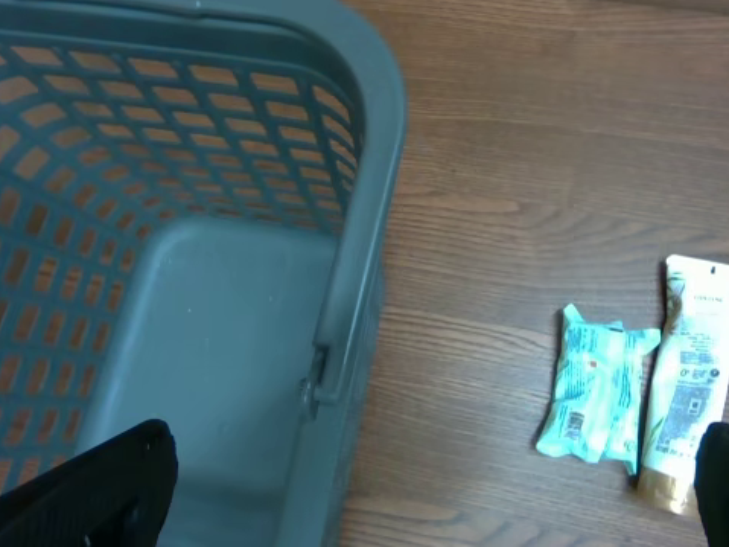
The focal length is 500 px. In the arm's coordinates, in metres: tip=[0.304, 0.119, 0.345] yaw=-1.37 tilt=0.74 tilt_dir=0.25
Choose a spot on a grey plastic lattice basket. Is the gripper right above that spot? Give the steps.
Grey plastic lattice basket: pixel (355, 227)
Going straight down, the gripper lands at: (445, 425)
Gap right in the image ≈ -0.031 m
Gap up in the image ≈ 0.075 m
Image right, in the arm's axes = (cos(yaw), sin(yaw)) = (cos(-1.37), sin(-1.37)) = (0.199, -0.980)
Image up, in the arm's axes = (-sin(yaw), cos(yaw)) = (0.980, 0.199)
Move = gap right · image right + gap up · image up = -0.031 · (0.199, -0.980) + 0.075 · (0.980, 0.199) = (0.067, 0.045) m
New position = tip + move = (0.304, 0.119) + (0.067, 0.045) = (0.371, 0.164) m
Distance to move = √(0.067² + 0.045²) = 0.081 m
Lined up (within 0.02 m)? 0.081 ≥ 0.02, so no
